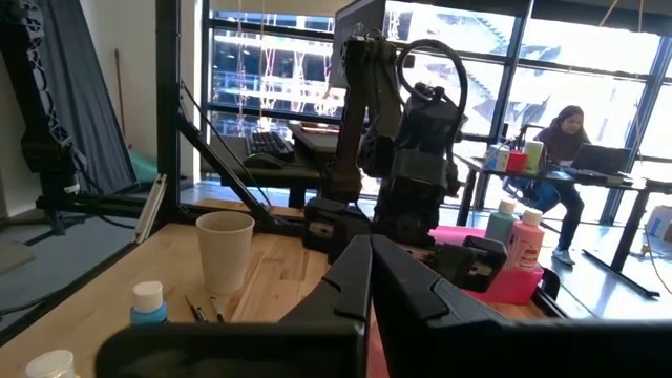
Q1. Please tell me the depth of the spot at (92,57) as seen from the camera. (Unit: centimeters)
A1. About 265.6 cm

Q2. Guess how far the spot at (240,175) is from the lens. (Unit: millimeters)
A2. About 938 mm

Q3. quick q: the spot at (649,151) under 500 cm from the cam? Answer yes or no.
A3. Yes

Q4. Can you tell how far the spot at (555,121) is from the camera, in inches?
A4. About 104.3 in

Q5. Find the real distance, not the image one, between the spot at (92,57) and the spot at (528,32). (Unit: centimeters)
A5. About 388.0 cm

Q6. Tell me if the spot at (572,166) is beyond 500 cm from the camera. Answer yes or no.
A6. No

